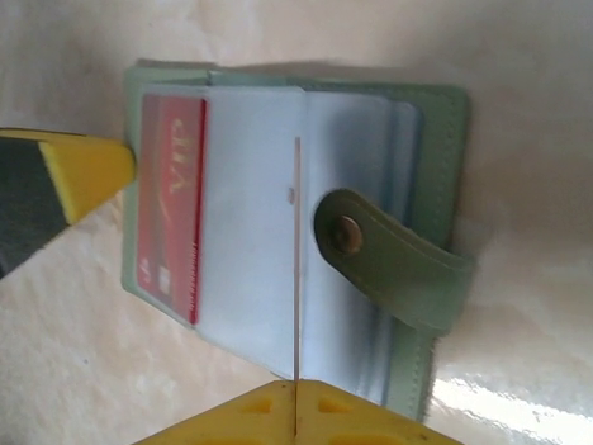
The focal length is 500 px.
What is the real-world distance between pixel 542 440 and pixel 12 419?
48.4 cm

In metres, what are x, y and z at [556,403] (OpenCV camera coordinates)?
(0.062, 0.043, 0.119)

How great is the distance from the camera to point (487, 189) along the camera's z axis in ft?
0.403

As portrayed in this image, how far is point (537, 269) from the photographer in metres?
0.117

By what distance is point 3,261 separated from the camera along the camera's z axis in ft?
0.669

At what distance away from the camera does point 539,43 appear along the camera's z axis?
4.32 inches

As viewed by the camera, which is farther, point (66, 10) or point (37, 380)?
point (37, 380)

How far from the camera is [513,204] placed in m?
0.119

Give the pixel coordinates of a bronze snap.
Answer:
[347,235]

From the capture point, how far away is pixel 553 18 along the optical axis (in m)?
0.107

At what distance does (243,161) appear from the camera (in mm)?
167

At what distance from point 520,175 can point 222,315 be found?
4.49 inches

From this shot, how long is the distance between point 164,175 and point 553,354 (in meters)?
0.151

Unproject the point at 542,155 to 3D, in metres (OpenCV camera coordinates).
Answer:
(0.056, -0.015, 0.113)

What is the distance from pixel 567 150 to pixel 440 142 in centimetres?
3.0

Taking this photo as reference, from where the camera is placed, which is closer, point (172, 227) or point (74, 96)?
point (172, 227)

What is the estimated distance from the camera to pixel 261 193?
16.4cm

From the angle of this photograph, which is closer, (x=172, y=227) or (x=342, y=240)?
(x=342, y=240)
